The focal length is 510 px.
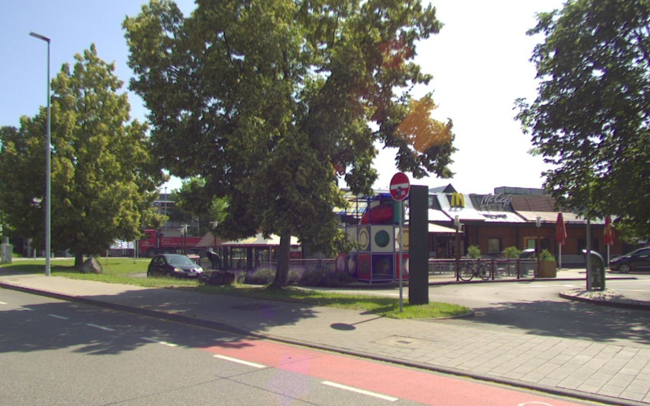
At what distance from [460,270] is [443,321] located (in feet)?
46.7

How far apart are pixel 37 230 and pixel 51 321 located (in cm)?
2103

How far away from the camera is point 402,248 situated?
74.4ft

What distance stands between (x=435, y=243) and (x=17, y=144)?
26760 mm

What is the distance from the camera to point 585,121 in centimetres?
1539

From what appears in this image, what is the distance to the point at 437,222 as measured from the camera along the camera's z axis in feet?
112

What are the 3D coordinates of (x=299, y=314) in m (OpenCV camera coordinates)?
(-0.51, 2.15, 9.99)

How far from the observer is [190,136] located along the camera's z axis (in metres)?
12.8

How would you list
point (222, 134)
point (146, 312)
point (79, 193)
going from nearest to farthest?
point (146, 312), point (222, 134), point (79, 193)

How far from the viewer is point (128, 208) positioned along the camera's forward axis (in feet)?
88.4

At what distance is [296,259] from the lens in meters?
37.4

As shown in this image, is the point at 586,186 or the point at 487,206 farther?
the point at 487,206

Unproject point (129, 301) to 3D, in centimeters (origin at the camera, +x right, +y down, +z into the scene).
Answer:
(-493, 242, 1245)

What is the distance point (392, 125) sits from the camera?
14.7 meters

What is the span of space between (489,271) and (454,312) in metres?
13.9

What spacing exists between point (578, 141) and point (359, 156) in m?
6.08

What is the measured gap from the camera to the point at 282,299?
1217 cm

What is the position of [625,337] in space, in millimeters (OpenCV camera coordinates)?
(4867, 2132, 8424)

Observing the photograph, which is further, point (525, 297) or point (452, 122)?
point (525, 297)

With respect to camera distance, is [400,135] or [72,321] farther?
[400,135]

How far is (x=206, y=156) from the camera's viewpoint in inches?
505

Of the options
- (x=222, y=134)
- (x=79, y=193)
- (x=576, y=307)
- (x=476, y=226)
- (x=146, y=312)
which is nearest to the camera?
(x=146, y=312)

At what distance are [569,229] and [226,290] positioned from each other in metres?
34.6
